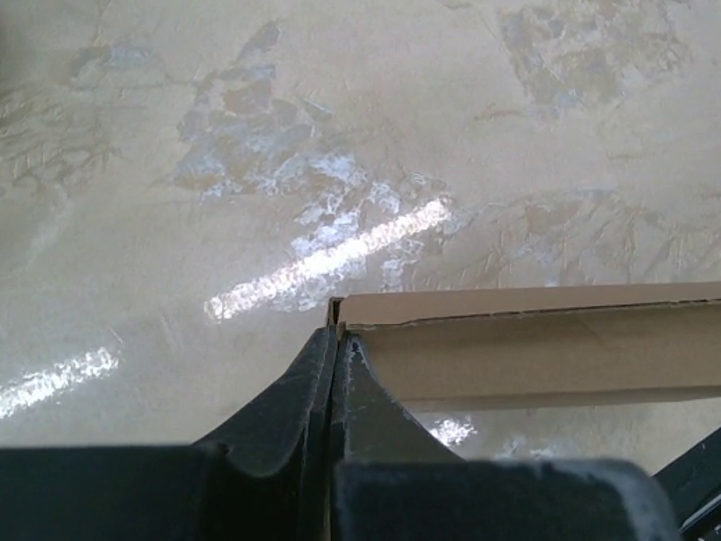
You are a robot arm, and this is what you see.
Find the distance between the surface at [534, 18] and the camera. Reply in plain English. Answer: The surface at [534, 18] is at a depth of 0.359 metres.
Let me know the depth of the surface at [577, 17]. Reply in plain English. Answer: In camera coordinates, the surface at [577, 17] has a depth of 0.367 metres.
How far do you reckon the surface at [534, 18] is from the surface at [45, 392]? Reply in plain English. Answer: From the surface at [534, 18] to the surface at [45, 392] it is 0.366 metres.
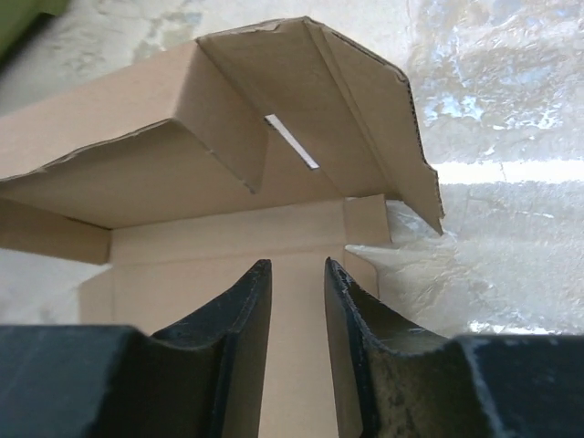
Find the distance between the surface at [535, 123] and the camera. Reply in plain English. Answer: The surface at [535, 123] is at a depth of 0.177 metres.
Let me know the depth of the surface at [231, 126]. Reply in plain English. Answer: In camera coordinates, the surface at [231, 126] has a depth of 0.116 metres.
How far do you reckon the surface at [83, 169] is from the surface at [259, 116]? Reply in plain English. Answer: From the surface at [83, 169] to the surface at [259, 116] it is 0.091 metres.
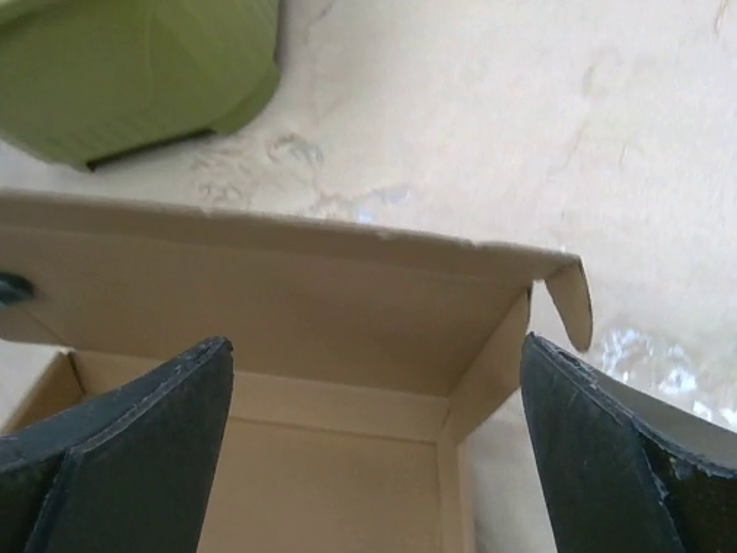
Find the distance between the surface at [475, 502] and the camera. Reply in plain English. Answer: The surface at [475, 502] is at a depth of 0.287 metres.
Let me know the depth of the surface at [32, 290]. Reply in plain English. Answer: In camera coordinates, the surface at [32, 290] has a depth of 0.216 metres.
How far do you reckon the surface at [245, 268] is from the surface at [627, 448]? Reply in plain English. Answer: From the surface at [245, 268] to the surface at [627, 448] it is 0.134 metres.
